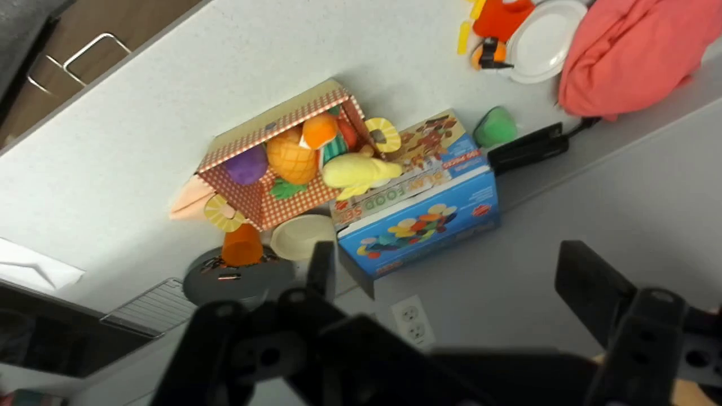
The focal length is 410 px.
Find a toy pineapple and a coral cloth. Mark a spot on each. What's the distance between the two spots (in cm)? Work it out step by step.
Toy pineapple: at (291, 158), depth ≈ 66.6 cm
Coral cloth: at (634, 56), depth ≈ 72.1 cm
Offset across the image ≈ 61.5 cm
Depth offset = 72.1 − 66.6 = 5.5 cm
Straight-line distance = √(offset across the image² + depth offset²) = √(61.5² + 5.5²) = 61.7 cm
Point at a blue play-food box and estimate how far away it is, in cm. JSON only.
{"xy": [420, 217], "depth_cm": 71.9}
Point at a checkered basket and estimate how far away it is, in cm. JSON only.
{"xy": [271, 117], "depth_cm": 66.1}
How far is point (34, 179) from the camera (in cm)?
67.9
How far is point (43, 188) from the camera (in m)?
0.695
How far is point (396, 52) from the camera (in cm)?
66.1
